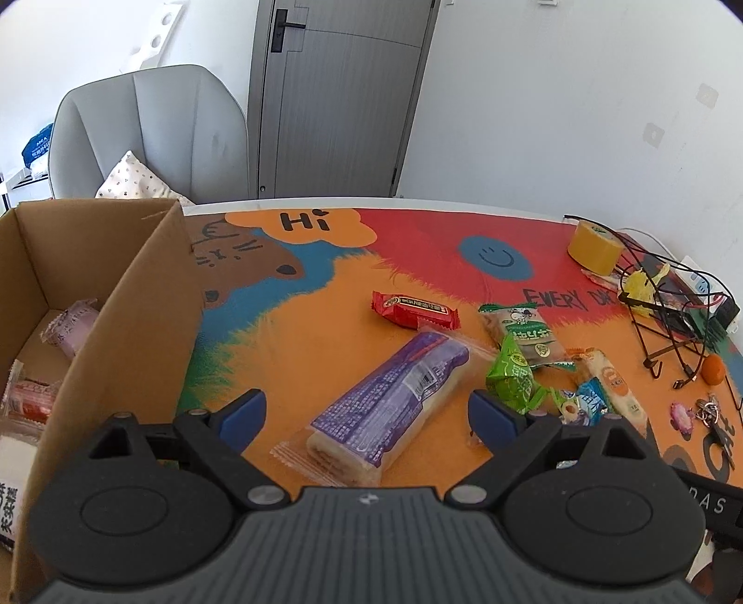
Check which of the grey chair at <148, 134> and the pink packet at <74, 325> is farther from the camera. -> the grey chair
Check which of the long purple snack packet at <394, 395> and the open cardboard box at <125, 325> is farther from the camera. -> the long purple snack packet
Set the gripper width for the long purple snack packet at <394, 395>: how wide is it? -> 0.041 m
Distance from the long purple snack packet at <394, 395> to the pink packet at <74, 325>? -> 0.198 m
